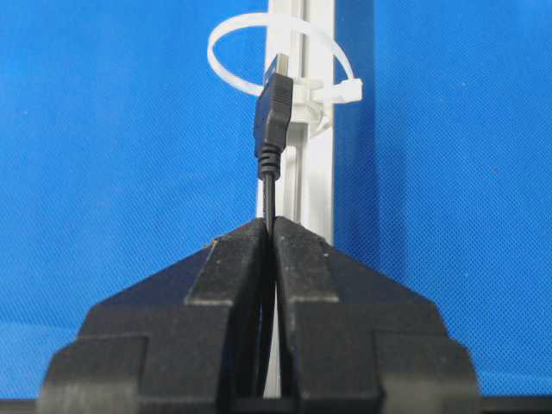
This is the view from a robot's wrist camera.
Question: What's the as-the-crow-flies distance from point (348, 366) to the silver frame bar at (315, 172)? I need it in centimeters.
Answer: 15 cm

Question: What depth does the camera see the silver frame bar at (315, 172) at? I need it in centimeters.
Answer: 22 cm

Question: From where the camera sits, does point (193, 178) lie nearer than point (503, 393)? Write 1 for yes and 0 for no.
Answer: 0

